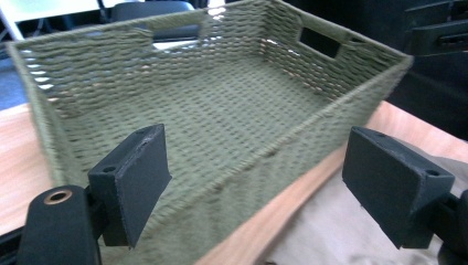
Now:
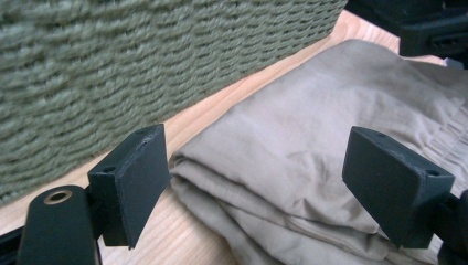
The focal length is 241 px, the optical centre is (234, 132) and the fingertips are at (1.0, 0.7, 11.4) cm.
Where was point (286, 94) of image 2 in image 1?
[340, 199]
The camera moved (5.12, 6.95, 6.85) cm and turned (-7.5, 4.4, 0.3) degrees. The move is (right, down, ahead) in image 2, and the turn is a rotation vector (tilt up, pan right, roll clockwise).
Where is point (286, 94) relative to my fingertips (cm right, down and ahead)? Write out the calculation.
Same point in image 1: (340, 199)
Lens distortion: small
Without the rotation = (340, 199) rotated by (7.5, -4.4, -0.3) degrees = (316, 164)
Shift in y = 164 - 94 = 70 px
Pixels from centre = 164 - 132 = 32 px
Depth = (focal length * move down - pixels from centre * move ahead) / shift = (241 * 6.95 - 32 * 6.85) / 70 = (1674.95 - 219.2) / 70 = 1455.75 / 70 = 20.8 cm
Right of the camera = (x - centre x) * depth / focal length = (286 - 234) * 20.8 / 241 = 4.5 cm
Down from the camera = (y - centre y) * depth / focal length = (94 - 132) * 20.8 / 241 = -3.3 cm
From the fingertips = (right, down, depth) - fingertips = (4.5, -3.3, 20.8) - (1.0, 0.7, 11.4) = (3.5, -4.0, 9.4) cm
Would closing now pinch that exact spot? no
